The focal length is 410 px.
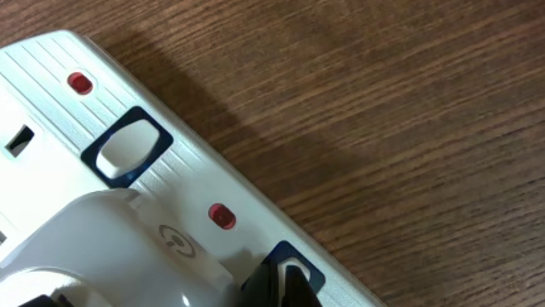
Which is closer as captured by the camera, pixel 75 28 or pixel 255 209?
pixel 255 209

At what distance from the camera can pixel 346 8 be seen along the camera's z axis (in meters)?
0.13

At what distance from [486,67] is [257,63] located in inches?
2.75

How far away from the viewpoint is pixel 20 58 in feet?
0.38

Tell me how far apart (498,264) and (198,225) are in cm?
8.7

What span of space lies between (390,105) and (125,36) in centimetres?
9.0

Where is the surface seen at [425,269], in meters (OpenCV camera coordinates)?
(0.046, 0.034, 0.122)

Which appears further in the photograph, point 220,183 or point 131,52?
point 131,52

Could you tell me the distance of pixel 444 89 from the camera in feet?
0.40

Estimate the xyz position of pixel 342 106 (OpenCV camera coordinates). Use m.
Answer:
(0.022, -0.015, 0.126)

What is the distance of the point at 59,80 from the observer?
11.4 cm

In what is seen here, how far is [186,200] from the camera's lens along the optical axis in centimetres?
10.9

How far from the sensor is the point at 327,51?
127 millimetres

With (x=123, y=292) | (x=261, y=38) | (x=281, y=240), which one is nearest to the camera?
(x=123, y=292)

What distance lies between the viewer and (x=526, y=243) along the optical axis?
0.388 ft

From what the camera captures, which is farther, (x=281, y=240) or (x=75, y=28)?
(x=75, y=28)

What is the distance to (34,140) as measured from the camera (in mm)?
109

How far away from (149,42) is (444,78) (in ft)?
0.31

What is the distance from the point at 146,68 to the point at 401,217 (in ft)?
0.31

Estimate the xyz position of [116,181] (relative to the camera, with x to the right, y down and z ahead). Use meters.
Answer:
(-0.041, 0.007, 0.108)

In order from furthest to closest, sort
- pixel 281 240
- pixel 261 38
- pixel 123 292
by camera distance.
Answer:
pixel 261 38 → pixel 281 240 → pixel 123 292

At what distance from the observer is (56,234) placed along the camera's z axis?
0.08m
